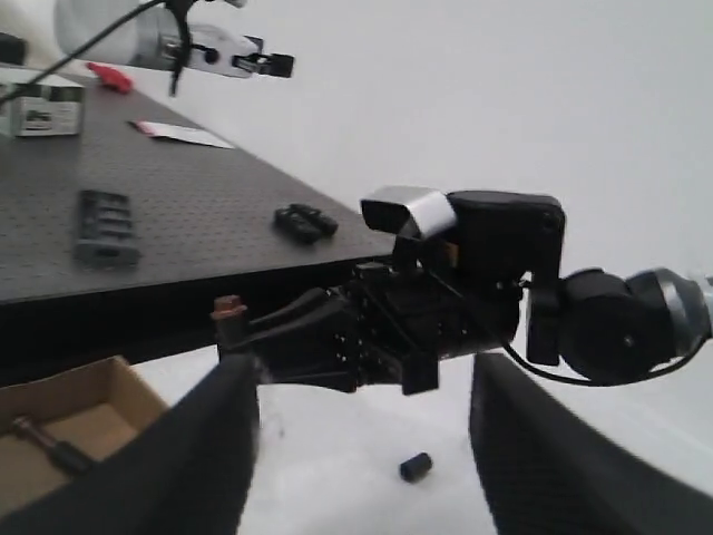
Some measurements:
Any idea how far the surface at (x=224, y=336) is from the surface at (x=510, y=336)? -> Going straight from the surface at (x=224, y=336) to the surface at (x=510, y=336) covers 17.8 centimetres.
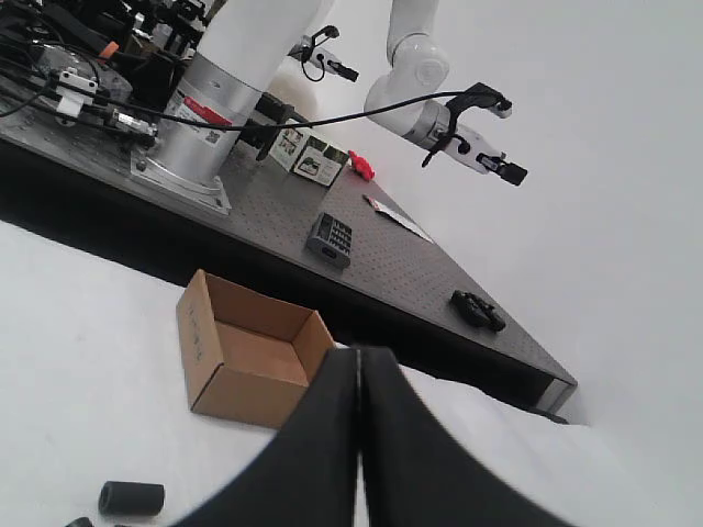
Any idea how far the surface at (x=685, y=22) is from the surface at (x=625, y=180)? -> Going straight from the surface at (x=685, y=22) to the surface at (x=625, y=180) covers 32.8 centimetres.
